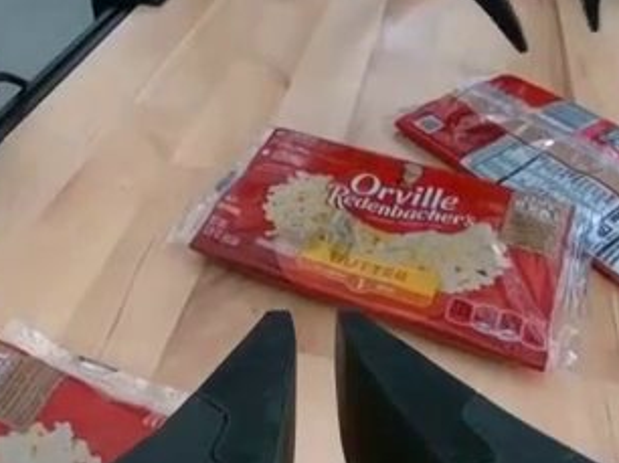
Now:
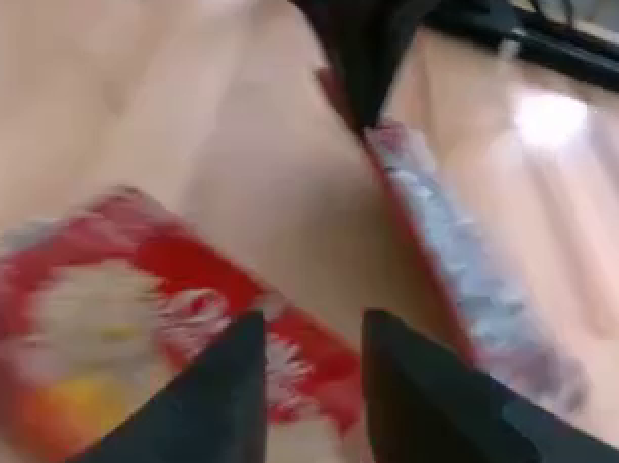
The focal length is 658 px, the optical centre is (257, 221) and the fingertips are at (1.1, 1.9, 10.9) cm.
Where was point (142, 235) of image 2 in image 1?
[305, 154]
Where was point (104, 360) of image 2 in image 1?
[323, 232]
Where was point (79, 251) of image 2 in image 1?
[270, 174]
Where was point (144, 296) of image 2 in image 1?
[326, 188]
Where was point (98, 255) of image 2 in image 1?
[283, 173]
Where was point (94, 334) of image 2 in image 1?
[306, 219]
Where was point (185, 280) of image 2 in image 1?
[347, 172]
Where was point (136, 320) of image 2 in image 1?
[329, 203]
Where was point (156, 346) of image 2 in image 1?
[352, 214]
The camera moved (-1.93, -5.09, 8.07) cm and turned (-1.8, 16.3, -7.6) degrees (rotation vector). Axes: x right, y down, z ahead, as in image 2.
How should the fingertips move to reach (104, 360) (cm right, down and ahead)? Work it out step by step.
Match in image 1: (323, 232)
Lens distortion: small
Corrected for the turn = (323, 232) rotated by (1.8, -16.3, 7.6) degrees = (134, 207)
Parallax in y = 207 − 360 = -153 px
Pixels from centre = 207 − 221 = -14 px
Depth = (focal length × move down − pixels from centre × move ahead) ÷ parallax = (658 × (-5.09) − (-14) × 8.07) ÷ (-153) = (-3349.22 − (-112.98)) ÷ (-153) = -3236.24 ÷ (-153) = 21.2 cm
Right of the camera = (x − centre x) × depth ÷ focal length = (104 − 257) × 21.2 ÷ 658 = -4.9 cm
Down from the camera = (y − centre y) × depth ÷ focal length = (360 − 221) × 21.2 ÷ 658 = 4.5 cm
From the fingertips = (right, down, depth) − fingertips = (-4.9, 4.5, 21.2) − (1.1, 1.9, 10.9) = (-6.0, 2.6, 10.3) cm
Between the fingers? no
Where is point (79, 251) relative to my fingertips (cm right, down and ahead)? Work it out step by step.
Match in image 1: (270, 174)
Lens distortion: small
Corrected for the turn = (270, 174) rotated by (1.8, -16.3, 7.6) degrees = (87, 141)
Parallax in y = 141 − 251 = -110 px
Pixels from centre = 141 − 221 = -80 px
Depth = (focal length × move down − pixels from centre × move ahead) ÷ parallax = (658 × (-5.09) − (-80) × 8.07) ÷ (-110) = (-3349.22 − (-645.6)) ÷ (-110) = -2703.62 ÷ (-110) = 24.6 cm
Right of the camera = (x − centre x) × depth ÷ focal length = (79 − 257) × 24.6 ÷ 658 = -6.7 cm
Down from the camera = (y − centre y) × depth ÷ focal length = (251 − 221) × 24.6 ÷ 658 = 1.1 cm
From the fingertips = (right, down, depth) − fingertips = (-6.7, 1.1, 24.6) − (1.1, 1.9, 10.9) = (-7.8, -0.8, 13.7) cm
Between the fingers? no
